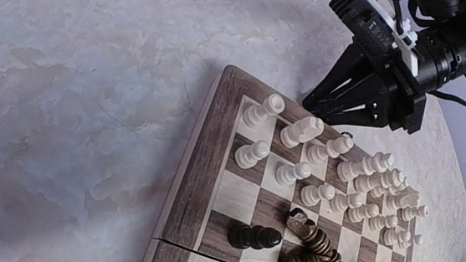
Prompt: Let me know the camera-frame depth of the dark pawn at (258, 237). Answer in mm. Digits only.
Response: 178

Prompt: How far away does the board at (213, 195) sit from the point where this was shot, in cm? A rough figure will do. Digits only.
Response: 19

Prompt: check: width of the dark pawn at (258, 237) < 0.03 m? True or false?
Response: True.

